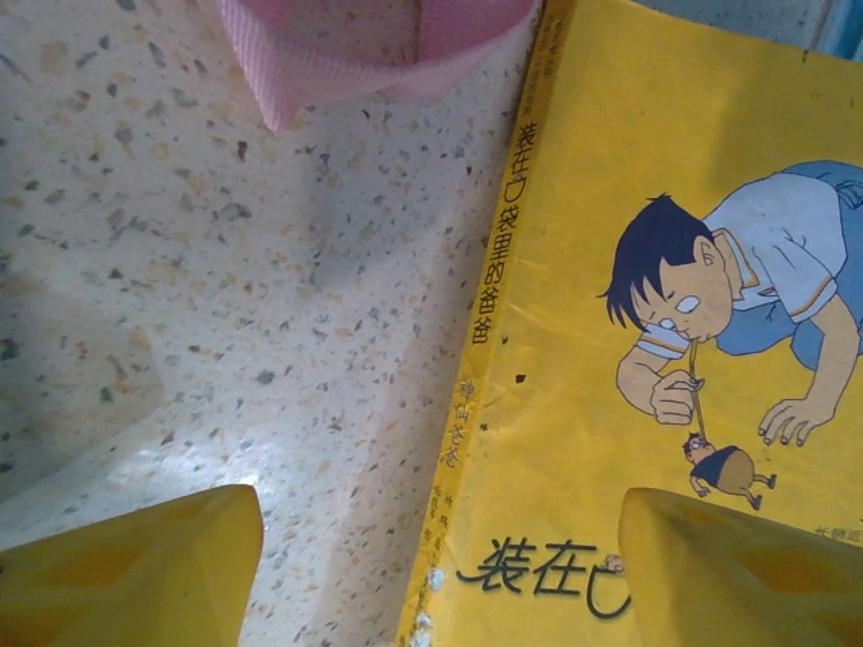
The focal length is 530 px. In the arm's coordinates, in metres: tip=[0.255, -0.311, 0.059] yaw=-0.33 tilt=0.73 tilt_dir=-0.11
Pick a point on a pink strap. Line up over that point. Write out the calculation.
Pink strap: at (289, 74)
Going straight down, the gripper lands at: (311, 417)
Gap right in the picture ≈ -0.005 m
Gap up in the picture ≈ 0.074 m
Picture right, in the arm's axes = (cos(yaw), sin(yaw)) = (cos(-0.33), sin(-0.33)) = (0.946, -0.324)
Picture up, in the arm's axes = (-sin(yaw), cos(yaw)) = (0.324, 0.946)
Move = gap right * picture right + gap up * picture up = -0.005 * (0.946, -0.324) + 0.074 * (0.324, 0.946) = (0.019, 0.072) m
Goal = tip + move = (0.255, -0.311) + (0.019, 0.072) = (0.274, -0.239) m
Distance to move = sqrt(0.019^2 + 0.072^2) = 0.074 m
Lined up already (within 0.02 m)? 0.074 >= 0.02, so no
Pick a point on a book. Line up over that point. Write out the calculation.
Book: at (664, 337)
Going straight down, the gripper lands at: (311, 417)
Gap right in the picture ≈ 0.088 m
Gap up in the picture ≈ 0.011 m
Picture right, in the arm's axes = (cos(yaw), sin(yaw)) = (cos(-0.33), sin(-0.33)) = (0.946, -0.324)
Picture up, in the arm's axes = (-sin(yaw), cos(yaw)) = (0.324, 0.946)
Move = gap right * picture right + gap up * picture up = 0.088 * (0.946, -0.324) + 0.011 * (0.324, 0.946) = (0.087, -0.018) m
Goal = tip + move = (0.255, -0.311) + (0.087, -0.018) = (0.342, -0.329) m
Distance to move = sqrt(0.087^2 + (-0.018)^2) = 0.089 m
Lined up already (within 0.02 m)? 0.089 >= 0.02, so no
